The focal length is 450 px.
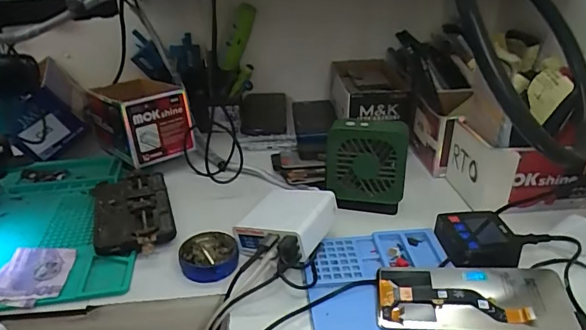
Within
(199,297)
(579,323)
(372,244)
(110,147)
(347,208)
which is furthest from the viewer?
(110,147)

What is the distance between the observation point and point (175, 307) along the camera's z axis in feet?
1.447

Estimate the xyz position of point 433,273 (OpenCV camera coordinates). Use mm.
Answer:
(133, 102, 426)

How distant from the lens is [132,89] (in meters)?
0.710

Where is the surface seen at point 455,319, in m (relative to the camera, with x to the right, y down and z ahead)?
(0.142, 0.136, 0.394)

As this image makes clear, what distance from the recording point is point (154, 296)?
437 mm

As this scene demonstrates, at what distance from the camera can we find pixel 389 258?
0.469 m

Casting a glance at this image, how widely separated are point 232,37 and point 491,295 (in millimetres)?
530

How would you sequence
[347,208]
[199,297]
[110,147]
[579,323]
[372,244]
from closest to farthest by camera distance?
[579,323] → [199,297] → [372,244] → [347,208] → [110,147]

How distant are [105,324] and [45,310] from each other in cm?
5.6

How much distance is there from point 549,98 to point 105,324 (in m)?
0.547

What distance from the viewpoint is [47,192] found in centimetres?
60.4

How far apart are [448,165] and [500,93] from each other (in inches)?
6.10

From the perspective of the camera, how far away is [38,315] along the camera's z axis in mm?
424

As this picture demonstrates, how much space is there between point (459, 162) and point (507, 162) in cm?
7.7

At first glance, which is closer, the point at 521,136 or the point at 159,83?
the point at 521,136

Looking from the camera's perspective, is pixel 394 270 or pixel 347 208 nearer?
pixel 394 270

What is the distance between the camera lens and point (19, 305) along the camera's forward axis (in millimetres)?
428

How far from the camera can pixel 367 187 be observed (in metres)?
0.545

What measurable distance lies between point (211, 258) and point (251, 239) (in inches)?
1.89

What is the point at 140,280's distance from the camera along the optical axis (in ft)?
1.515

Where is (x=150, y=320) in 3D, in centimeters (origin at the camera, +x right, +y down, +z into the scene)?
(-14.2, 15.4, 44.7)

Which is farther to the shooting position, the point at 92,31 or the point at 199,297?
the point at 92,31
